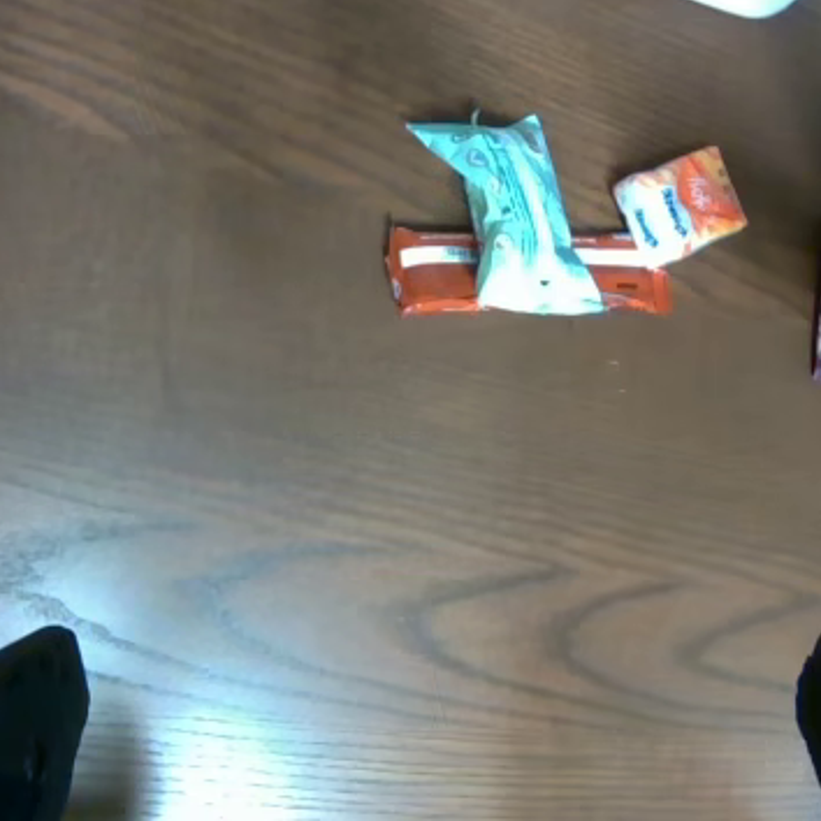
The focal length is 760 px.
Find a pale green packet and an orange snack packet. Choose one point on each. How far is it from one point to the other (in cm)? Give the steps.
Pale green packet: at (536, 279), depth ≈ 37.7 cm
Orange snack packet: at (427, 256), depth ≈ 40.1 cm
Offset across the image ≈ 5.7 cm
Depth offset = 40.1 - 37.7 = 2.4 cm
Total distance = sqrt(offset across the image^2 + depth offset^2) = sqrt(5.7^2 + 2.4^2) = 6.2 cm
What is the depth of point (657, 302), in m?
0.448
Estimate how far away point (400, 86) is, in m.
0.415
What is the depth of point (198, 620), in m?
0.385
